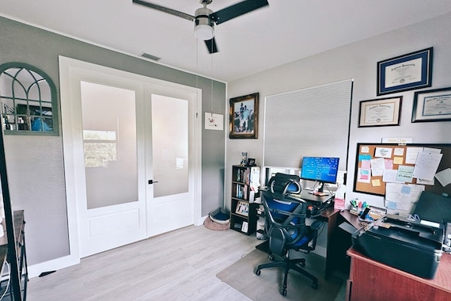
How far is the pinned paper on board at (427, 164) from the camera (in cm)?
187.8
